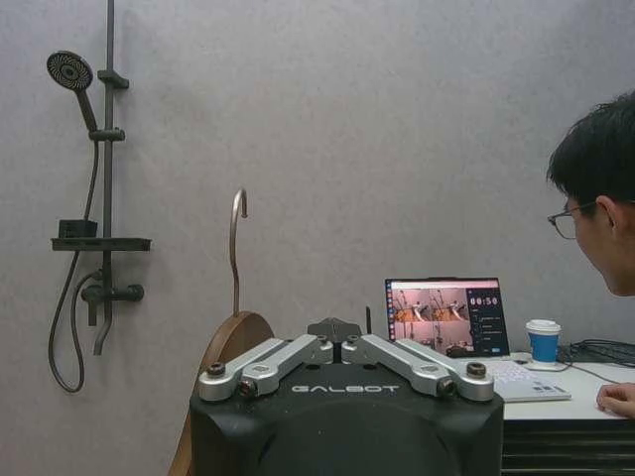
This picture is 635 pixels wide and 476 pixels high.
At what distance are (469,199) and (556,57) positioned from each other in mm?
577

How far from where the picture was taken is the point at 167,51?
1344mm

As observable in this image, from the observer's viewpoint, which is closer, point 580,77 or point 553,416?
point 553,416

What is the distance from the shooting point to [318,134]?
1.330m

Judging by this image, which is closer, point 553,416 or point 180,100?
point 553,416

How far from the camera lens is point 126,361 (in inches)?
51.85

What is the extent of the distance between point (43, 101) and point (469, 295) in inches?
61.25

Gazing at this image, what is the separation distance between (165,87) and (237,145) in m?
0.326

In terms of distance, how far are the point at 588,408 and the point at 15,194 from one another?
5.842 feet

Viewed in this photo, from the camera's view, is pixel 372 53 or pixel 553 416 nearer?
pixel 553 416

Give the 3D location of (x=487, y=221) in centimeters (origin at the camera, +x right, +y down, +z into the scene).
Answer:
(58.9, -6.3, 131.4)

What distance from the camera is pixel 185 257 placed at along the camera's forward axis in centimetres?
132.5

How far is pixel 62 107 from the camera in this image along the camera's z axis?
1.343 m

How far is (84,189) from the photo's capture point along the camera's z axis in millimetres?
1335

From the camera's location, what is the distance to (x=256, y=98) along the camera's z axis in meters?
1.336

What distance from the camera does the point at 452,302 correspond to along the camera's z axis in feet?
3.700

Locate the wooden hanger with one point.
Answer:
(222, 352)

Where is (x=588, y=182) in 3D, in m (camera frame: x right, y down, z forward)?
(0.350, -0.073, 0.492)
